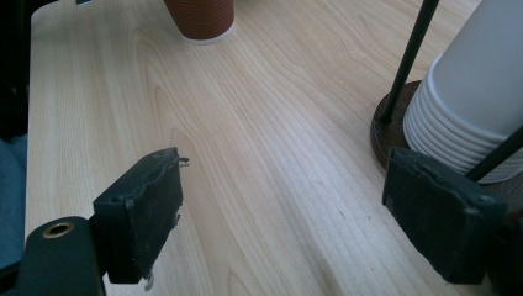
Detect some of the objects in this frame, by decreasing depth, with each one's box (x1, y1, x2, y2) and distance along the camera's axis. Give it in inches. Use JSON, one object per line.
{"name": "brown paper cup", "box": [164, 0, 234, 44], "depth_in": 10.6}
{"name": "white cup", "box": [403, 0, 523, 183], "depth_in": 5.1}

